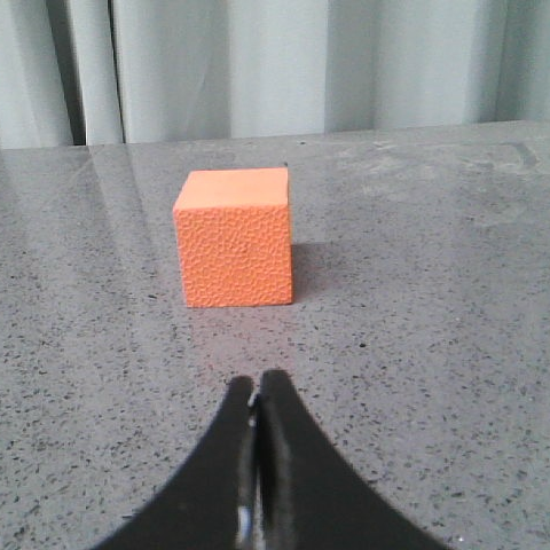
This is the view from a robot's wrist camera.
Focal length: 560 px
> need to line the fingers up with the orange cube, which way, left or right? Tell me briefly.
Left, that's it.
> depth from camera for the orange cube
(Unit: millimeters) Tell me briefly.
Its depth is about 290 millimeters.
